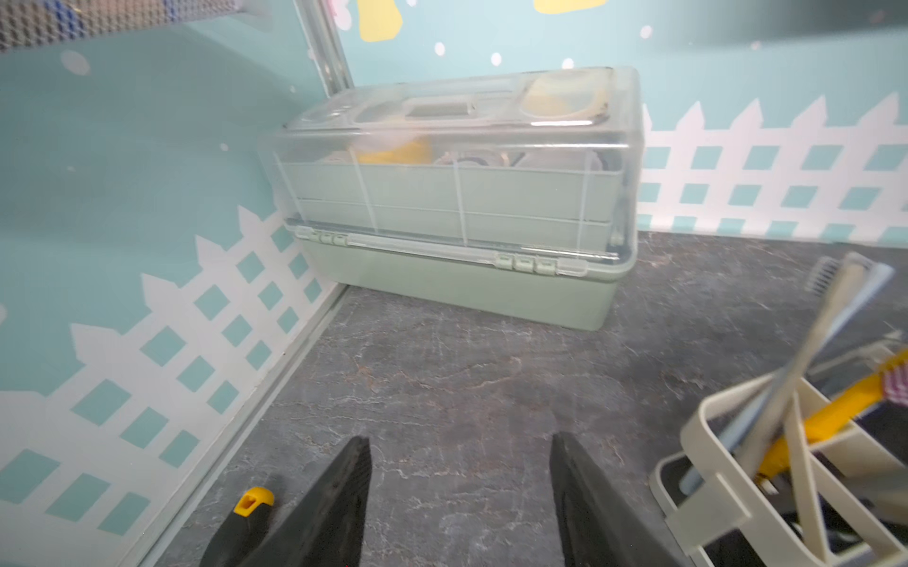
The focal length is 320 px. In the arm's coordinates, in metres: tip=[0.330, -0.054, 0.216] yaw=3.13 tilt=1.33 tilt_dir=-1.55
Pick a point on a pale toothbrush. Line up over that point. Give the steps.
Pale toothbrush: pixel (811, 343)
Where the gripper would land: below the image
Offset right in the image ≈ 0.180 m
Offset up in the image ≈ 0.065 m
Image right, in the arm's axes = (cos(yaw), sin(yaw)) = (cos(3.13), sin(3.13)) = (-1.000, 0.012)
Image up, in the arm's axes = (-sin(yaw), cos(yaw)) = (-0.012, -1.000)
Move = offset right · image right + offset up · image up = 0.180 · (-1.000, 0.012) + 0.065 · (-0.012, -1.000) = (-0.181, -0.063) m
Goal = tip + move = (0.330, -0.054) + (-0.181, -0.063) = (0.149, -0.117) m
Length of the move = √((-0.181)² + (-0.063)²) = 0.192 m
Lined up already (within 0.02 m)? 0.192 ≥ 0.02, so no
